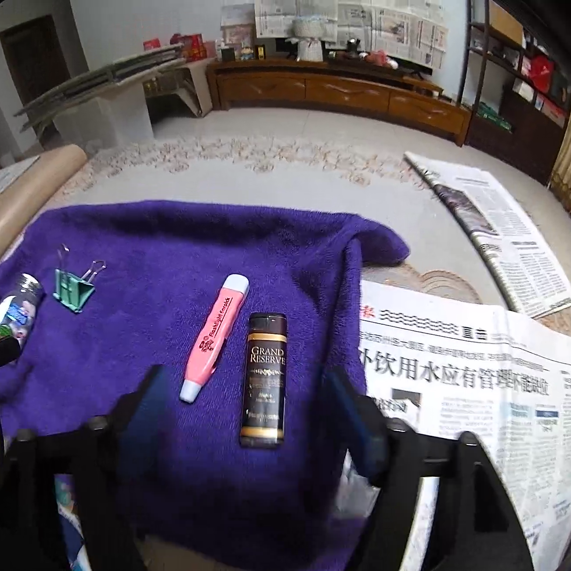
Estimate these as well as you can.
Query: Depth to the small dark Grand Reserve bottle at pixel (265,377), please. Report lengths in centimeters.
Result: about 14.2 cm
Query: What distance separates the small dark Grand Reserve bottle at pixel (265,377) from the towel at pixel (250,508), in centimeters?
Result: about 7.4 cm
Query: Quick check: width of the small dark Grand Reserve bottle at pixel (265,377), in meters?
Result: about 0.022 m
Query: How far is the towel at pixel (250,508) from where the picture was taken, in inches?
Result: about 4.3 in
